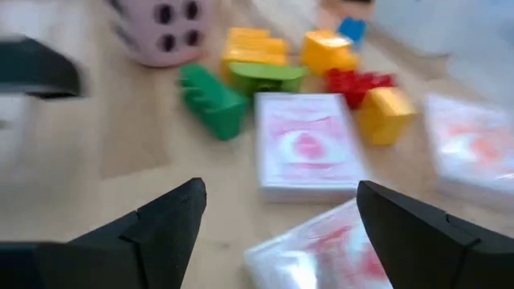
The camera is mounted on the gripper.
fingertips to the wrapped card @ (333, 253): 46 mm
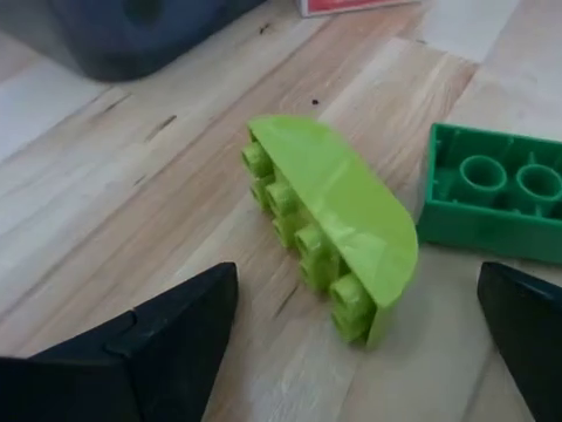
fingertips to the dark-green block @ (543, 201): 54 mm
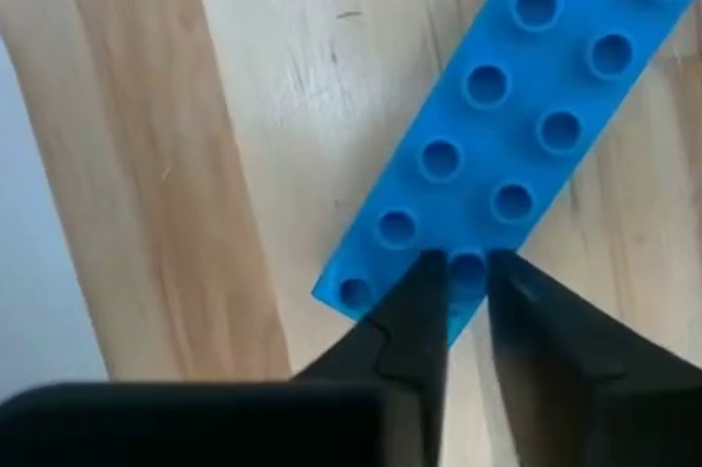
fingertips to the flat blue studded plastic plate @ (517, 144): 29 mm
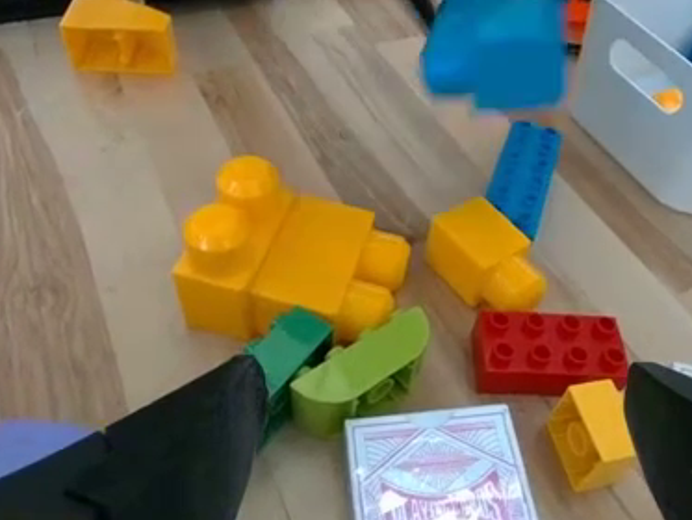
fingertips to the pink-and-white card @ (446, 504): 123 mm
